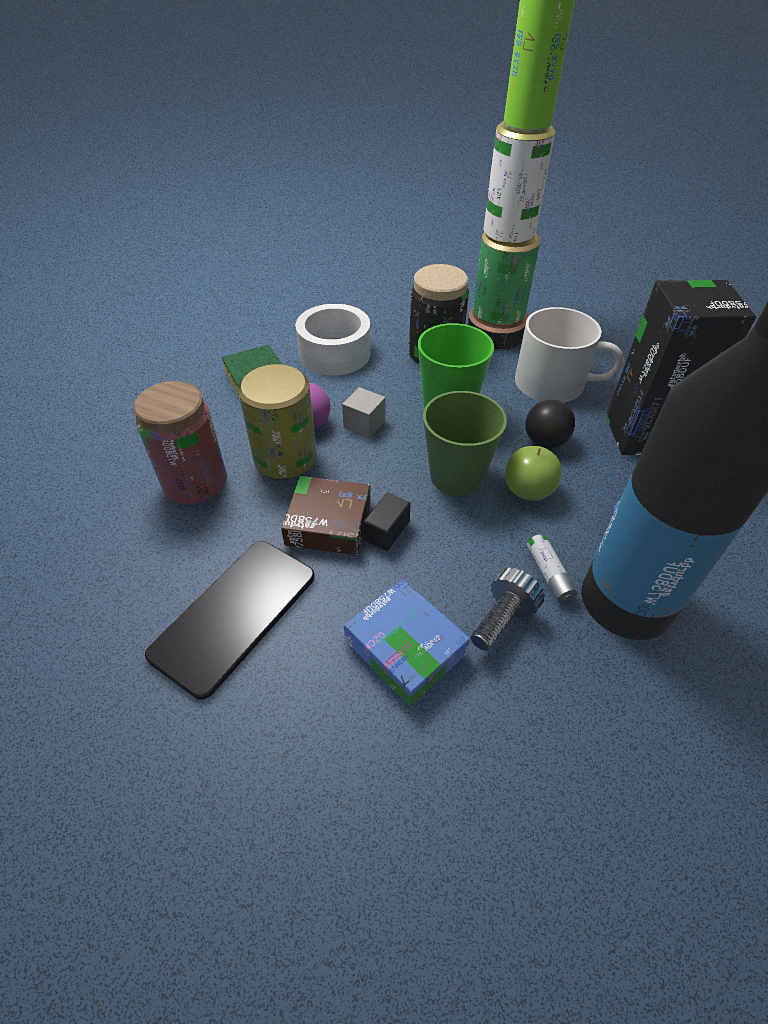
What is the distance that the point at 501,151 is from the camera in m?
0.680

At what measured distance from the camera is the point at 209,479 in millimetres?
642

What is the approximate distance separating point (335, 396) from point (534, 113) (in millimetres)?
383

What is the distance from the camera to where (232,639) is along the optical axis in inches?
21.40

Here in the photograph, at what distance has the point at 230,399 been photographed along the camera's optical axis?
778 millimetres

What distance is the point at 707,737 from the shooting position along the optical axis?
0.495 metres

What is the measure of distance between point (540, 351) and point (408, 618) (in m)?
0.390

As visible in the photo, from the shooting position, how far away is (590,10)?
2.326 m

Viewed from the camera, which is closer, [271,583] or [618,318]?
[271,583]

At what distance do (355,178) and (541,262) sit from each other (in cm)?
48.4

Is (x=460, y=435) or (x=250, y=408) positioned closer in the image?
(x=250, y=408)

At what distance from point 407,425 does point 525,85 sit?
378 millimetres

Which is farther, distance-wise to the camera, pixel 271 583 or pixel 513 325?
pixel 513 325

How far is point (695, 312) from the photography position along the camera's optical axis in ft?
1.901

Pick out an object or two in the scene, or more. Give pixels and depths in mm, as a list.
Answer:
- can (517, 184): 693 mm
- battery (552, 568): 581 mm

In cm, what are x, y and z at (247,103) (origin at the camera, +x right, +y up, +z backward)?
(-35.7, 106.9, -156.9)

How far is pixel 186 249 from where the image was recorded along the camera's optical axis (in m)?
1.045

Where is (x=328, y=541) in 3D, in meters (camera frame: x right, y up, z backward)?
(-0.056, -0.030, -0.605)
